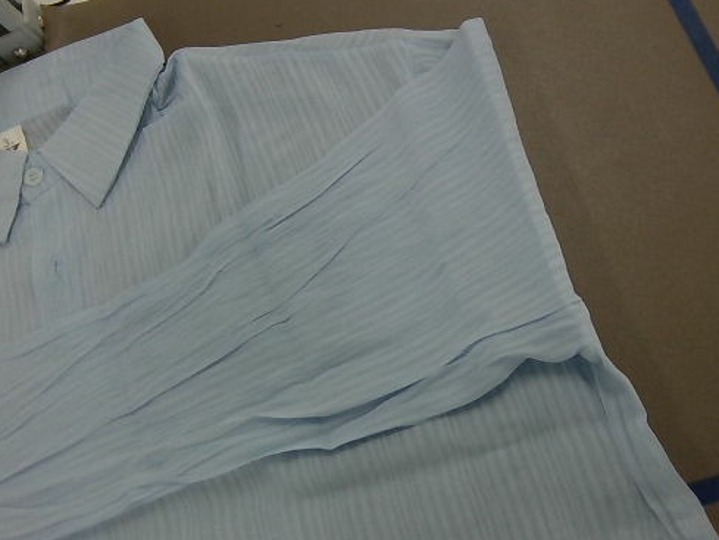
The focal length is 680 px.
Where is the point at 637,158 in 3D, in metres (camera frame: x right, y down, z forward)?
(0.139, -0.056, 0.335)

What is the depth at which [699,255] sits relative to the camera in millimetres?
312

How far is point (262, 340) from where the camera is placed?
355mm

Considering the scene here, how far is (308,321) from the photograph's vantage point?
0.351m

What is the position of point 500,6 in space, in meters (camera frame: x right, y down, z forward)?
(0.080, -0.150, 0.385)

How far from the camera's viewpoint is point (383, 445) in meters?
0.319

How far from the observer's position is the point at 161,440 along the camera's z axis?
0.351 meters

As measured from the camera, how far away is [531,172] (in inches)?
13.14

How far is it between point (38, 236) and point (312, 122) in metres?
0.181

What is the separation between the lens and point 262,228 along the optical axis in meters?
0.376

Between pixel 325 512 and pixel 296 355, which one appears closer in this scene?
pixel 325 512

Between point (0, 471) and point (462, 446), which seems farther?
point (0, 471)

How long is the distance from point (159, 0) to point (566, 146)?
288 mm

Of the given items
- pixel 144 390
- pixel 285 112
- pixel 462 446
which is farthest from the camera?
pixel 285 112

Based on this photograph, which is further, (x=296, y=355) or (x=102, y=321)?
(x=102, y=321)

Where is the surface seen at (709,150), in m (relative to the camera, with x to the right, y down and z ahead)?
(0.171, -0.058, 0.327)

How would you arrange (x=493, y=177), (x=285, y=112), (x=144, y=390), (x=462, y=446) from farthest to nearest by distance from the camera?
(x=285, y=112) > (x=144, y=390) > (x=493, y=177) > (x=462, y=446)

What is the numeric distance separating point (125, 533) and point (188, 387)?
7.6cm

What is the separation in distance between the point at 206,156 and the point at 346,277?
119 mm

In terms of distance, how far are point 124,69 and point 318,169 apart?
154mm

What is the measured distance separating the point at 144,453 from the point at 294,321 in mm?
101

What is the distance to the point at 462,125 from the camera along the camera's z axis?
358mm

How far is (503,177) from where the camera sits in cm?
33.8
